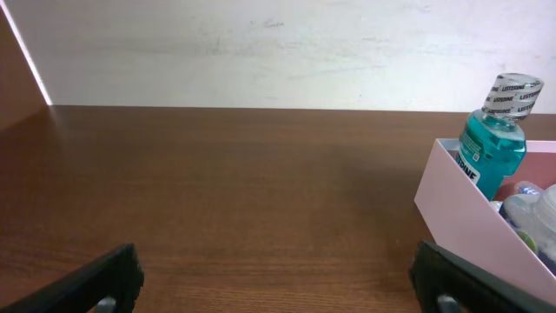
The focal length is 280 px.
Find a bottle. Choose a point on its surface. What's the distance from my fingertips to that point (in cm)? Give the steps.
Where the fingertips would meet: at (275, 257), depth ≈ 9.5 cm
Bottle: at (493, 149), depth ≈ 23.8 cm
Forward = object depth − fingertip depth = 23.8 − 9.5 = 14.3 cm
Right of the fingertips ≈ 18.4 cm
Down from the fingertips ≈ -4.1 cm
Straight-line distance = √(forward² + right² + down²) = √(14.3² + 18.4² + (-4.1)²) = 23.7 cm
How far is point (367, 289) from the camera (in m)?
0.265
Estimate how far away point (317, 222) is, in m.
0.337
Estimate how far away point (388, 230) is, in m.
0.326
